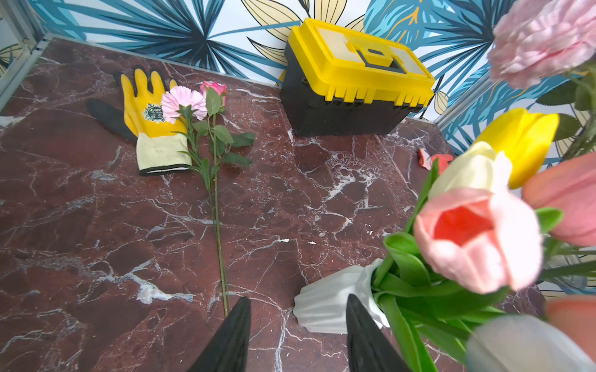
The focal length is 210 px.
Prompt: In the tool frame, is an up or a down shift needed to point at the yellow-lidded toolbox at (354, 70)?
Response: up

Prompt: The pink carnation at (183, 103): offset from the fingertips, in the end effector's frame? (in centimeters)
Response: left by 20.3 centimeters, up by 4.2 centimeters and forward by 33.1 centimeters

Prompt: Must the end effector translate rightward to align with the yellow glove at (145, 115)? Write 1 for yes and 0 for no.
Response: 0

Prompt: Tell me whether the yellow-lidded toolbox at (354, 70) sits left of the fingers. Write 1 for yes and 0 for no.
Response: 0

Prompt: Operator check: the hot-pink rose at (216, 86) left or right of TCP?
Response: left

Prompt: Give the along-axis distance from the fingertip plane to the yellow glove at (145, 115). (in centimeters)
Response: 32.2 centimeters

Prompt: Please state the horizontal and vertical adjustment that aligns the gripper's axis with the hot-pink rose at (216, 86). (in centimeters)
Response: left by 16.2 centimeters and up by 6.4 centimeters

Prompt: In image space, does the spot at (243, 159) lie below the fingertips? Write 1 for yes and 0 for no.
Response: 0

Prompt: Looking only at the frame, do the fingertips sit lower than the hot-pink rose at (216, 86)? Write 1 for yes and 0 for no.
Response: 1

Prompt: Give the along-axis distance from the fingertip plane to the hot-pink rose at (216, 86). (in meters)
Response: 0.393 meters

